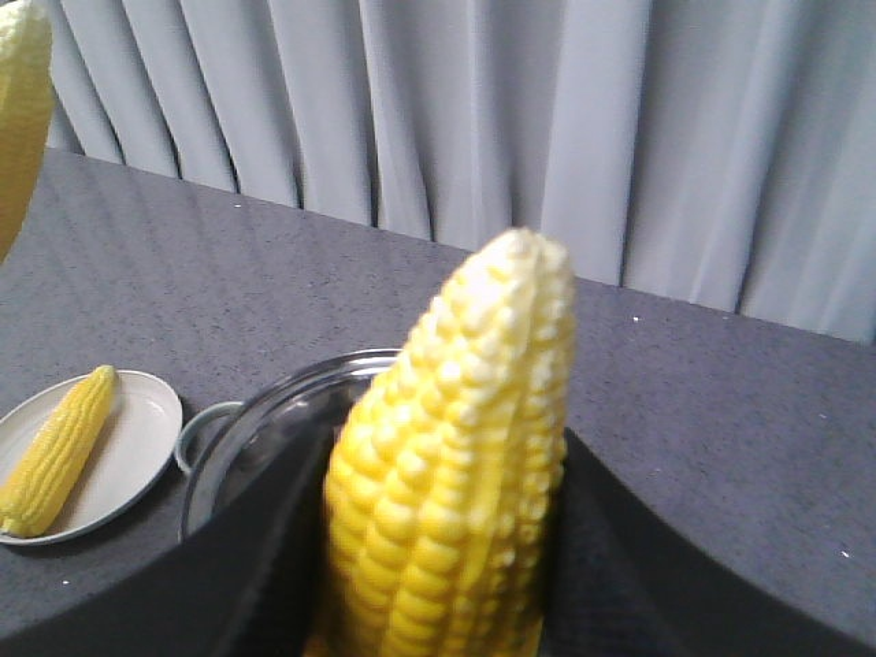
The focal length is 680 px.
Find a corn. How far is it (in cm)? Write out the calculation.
Location: (37, 486)
Edge pixels: (7, 533), (114, 374)
Span in pixels = √((114 - 7)² + (533 - 374)²) = 192 px
Actual span ≈ 17.9 cm
Depth = focal length · actual span / span in pixels = 680 · 17.9 / 192 = 63.4 cm
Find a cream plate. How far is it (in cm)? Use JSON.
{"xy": [132, 452], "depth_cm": 65.7}
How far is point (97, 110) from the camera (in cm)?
105.2
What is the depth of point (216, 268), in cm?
90.1
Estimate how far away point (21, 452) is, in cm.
66.7
